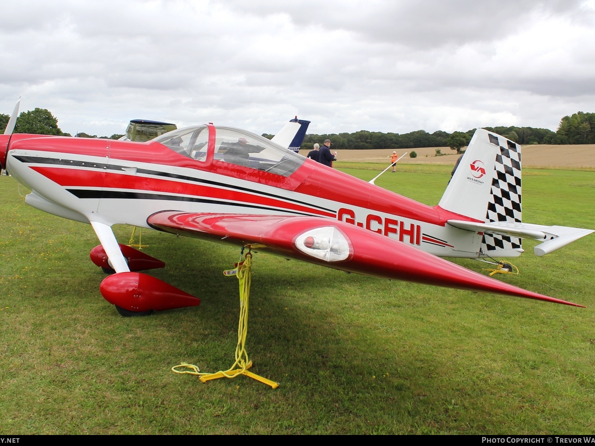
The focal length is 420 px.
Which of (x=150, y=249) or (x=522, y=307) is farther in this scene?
(x=150, y=249)

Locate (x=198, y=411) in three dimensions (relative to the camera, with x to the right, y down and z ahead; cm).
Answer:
(-67, 127, 282)

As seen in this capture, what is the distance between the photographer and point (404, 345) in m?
4.01

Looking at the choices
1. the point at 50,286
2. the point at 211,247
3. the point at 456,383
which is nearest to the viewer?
the point at 456,383

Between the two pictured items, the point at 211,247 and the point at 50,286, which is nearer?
the point at 50,286

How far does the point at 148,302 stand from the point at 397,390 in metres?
2.50

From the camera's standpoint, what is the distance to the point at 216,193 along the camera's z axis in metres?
4.68

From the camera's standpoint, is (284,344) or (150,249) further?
(150,249)

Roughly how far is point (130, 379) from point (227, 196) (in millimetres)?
2201

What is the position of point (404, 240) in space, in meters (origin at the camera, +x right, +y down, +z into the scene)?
(1.33, 0.21, 5.27)

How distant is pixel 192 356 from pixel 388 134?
75.4 metres

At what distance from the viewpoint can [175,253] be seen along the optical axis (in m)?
7.07

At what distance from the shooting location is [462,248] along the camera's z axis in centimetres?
568

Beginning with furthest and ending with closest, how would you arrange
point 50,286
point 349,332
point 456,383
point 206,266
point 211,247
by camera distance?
point 211,247 → point 206,266 → point 50,286 → point 349,332 → point 456,383

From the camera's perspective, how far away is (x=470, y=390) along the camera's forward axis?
3288 millimetres

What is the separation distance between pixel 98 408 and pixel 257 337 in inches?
61.9

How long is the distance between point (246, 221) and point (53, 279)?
11.0 ft

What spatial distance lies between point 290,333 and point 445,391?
4.98ft

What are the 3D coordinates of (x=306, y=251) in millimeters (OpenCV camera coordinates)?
(51, 167, 2446)

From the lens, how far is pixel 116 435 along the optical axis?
8.32 feet

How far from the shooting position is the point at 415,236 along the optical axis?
210 inches

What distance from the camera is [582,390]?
132 inches

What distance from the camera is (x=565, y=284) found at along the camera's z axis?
20.3 feet
